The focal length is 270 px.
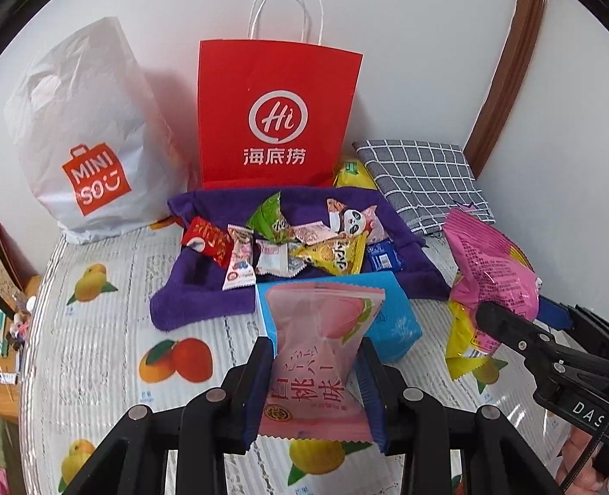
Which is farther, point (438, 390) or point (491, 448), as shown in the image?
point (438, 390)

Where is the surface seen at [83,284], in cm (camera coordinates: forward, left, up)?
(27.2, 30.8, -4.0)

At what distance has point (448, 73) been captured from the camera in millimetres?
457

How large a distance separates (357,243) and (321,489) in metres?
0.272

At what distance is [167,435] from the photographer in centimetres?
5.7

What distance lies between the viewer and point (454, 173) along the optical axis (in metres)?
0.570

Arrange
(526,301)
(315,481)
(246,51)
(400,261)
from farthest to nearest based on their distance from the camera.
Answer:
1. (400,261)
2. (246,51)
3. (315,481)
4. (526,301)

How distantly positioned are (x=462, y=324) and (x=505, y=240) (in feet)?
0.217

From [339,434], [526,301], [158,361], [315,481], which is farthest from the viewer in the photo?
[158,361]

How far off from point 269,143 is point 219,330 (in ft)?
0.892

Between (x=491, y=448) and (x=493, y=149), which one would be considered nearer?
(x=491, y=448)

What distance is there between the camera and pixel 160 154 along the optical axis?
0.317m

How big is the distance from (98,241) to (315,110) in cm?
39.4

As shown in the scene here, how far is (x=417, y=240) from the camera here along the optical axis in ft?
1.252

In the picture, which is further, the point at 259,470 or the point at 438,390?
the point at 438,390

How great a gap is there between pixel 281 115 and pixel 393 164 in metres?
0.268

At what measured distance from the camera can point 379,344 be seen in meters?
0.228

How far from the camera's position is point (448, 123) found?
0.564 m

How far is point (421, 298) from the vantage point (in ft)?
1.131

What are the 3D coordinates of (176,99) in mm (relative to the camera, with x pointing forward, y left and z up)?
(365, 216, 258)

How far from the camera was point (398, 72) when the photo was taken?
442 millimetres

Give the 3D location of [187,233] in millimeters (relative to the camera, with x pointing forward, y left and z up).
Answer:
(316, 149, 21)

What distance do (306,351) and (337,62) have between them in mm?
375
